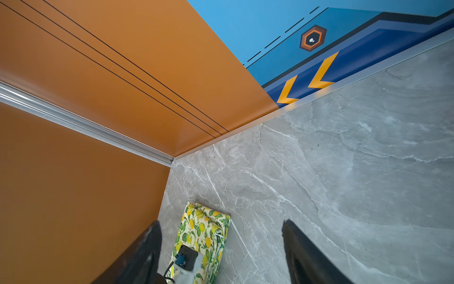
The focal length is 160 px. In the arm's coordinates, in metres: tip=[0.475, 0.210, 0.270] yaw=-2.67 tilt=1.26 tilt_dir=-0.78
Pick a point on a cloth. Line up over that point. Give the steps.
Cloth: at (204, 225)
Where the gripper would land: (343, 256)
Offset right in the picture ≈ -0.287 m
Offset up in the picture ≈ 0.073 m
Picture right, in the arm's axes = (cos(yaw), sin(yaw)) = (cos(-2.67), sin(-2.67)) = (-0.891, -0.454)
Picture up, in the arm's axes = (-sin(yaw), cos(yaw)) = (0.454, -0.891)
Move = offset right · picture right + offset up · picture up = -0.287 · (-0.891, -0.454) + 0.073 · (0.454, -0.891) = (0.289, 0.065) m
Target = tip + move = (0.475, 0.210) + (0.289, 0.065) = (0.764, 0.275) m
Length of the move = √(0.289² + 0.065²) = 0.296 m
Lined up before moving (within 0.02 m)? 0.296 ≥ 0.02, so no
